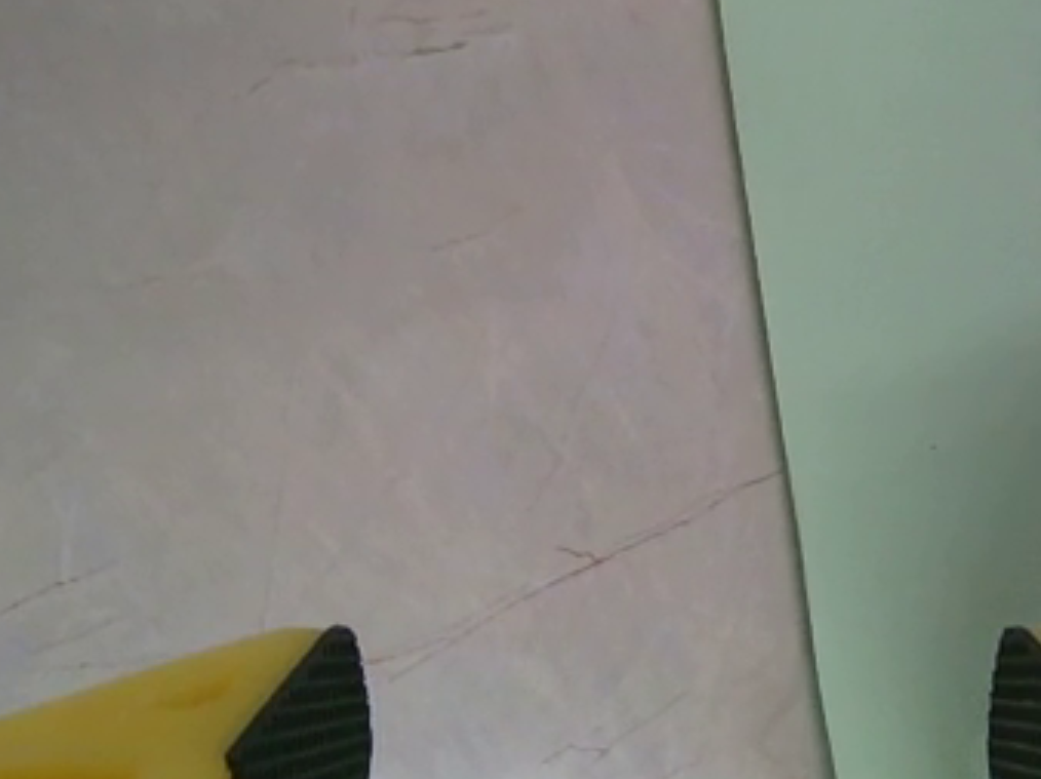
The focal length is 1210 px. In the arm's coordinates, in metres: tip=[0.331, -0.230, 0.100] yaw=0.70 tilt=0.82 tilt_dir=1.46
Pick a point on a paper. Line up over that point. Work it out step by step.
Paper: pixel (900, 66)
Spot straight below the gripper: (290, 543)
Gap right in the image ≈ 0.112 m
Gap up in the image ≈ 0.076 m
Image right, in the arm's axes = (cos(yaw), sin(yaw)) = (cos(0.70), sin(0.70)) = (0.765, 0.644)
Image up, in the arm's axes = (-sin(yaw), cos(yaw)) = (-0.644, 0.765)
Move = gap right × image right + gap up × image up = 0.112 × (0.765, 0.644) + 0.076 × (-0.644, 0.765) = (0.037, 0.130) m
New position = tip + move = (0.331, -0.230) + (0.037, 0.130) = (0.368, -0.100) m
Distance to move = √(0.037² + 0.130²) = 0.135 m
Already lined up (within 0.02 m)? 0.135 ≥ 0.02, so no
